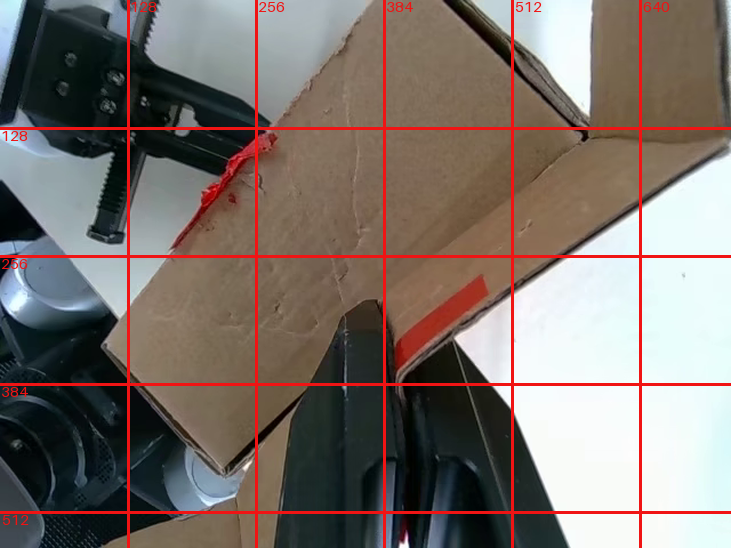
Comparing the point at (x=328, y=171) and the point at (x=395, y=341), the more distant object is the point at (x=328, y=171).
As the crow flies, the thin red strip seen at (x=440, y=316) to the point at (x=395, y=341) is 0.9 centimeters.
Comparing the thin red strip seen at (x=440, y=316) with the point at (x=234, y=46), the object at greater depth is the point at (x=234, y=46).
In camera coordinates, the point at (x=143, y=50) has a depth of 16.3 centimeters.
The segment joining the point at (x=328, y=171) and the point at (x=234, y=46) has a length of 15.0 centimeters.
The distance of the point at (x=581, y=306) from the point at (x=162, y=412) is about 17.6 centimeters.
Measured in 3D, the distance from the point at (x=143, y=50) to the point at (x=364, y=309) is 13.7 centimeters.
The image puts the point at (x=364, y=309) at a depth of 9.3 centimeters.
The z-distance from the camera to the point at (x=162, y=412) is 12.7 centimeters.
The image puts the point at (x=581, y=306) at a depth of 20.4 centimeters.
